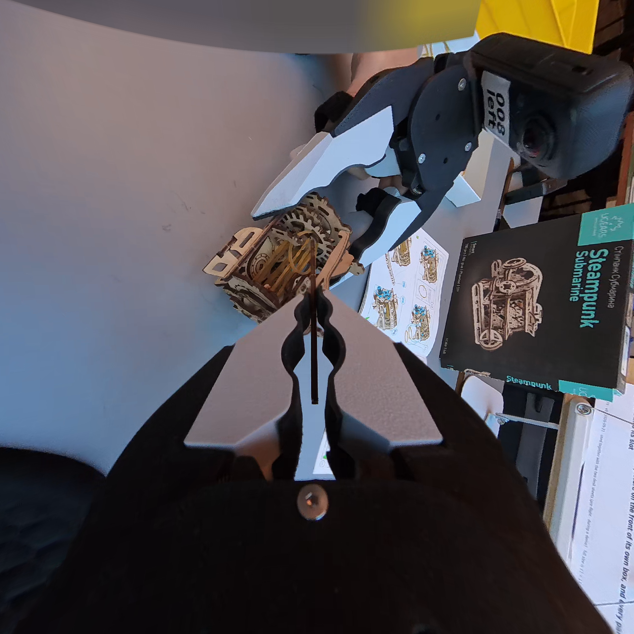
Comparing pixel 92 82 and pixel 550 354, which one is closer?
pixel 92 82

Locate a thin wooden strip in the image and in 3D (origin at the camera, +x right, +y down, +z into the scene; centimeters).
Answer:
(314,360), at (-0.1, 2.1, 12.7)

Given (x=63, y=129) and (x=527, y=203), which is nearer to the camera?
(x=63, y=129)

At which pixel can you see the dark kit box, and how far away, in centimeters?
[535,301], 30.8 centimeters

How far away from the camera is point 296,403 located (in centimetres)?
7.5

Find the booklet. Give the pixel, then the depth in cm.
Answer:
(405, 291), 32.5 cm

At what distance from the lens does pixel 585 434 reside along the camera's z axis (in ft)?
0.96

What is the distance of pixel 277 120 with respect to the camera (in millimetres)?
225

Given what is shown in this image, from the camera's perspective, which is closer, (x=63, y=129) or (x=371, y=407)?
(x=371, y=407)

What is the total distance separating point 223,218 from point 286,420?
0.18 m

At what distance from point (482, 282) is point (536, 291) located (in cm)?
6.3

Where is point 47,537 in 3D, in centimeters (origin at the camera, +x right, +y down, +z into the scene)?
(-14.2, 11.6, 14.0)

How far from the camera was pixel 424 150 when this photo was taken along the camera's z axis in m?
0.18

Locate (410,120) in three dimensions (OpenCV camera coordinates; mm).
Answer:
(57, -120, 162)

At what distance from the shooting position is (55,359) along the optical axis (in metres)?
0.15

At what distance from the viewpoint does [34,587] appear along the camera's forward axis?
13.8cm

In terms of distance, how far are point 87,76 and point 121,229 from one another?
0.09 m

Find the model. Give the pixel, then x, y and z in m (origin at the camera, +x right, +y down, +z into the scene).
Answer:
(274, 261), at (-0.027, -0.036, 0.169)

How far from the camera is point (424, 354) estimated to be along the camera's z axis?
355mm

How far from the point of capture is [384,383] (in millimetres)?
80

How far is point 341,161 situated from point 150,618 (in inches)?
7.45

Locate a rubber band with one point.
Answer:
[298,254]
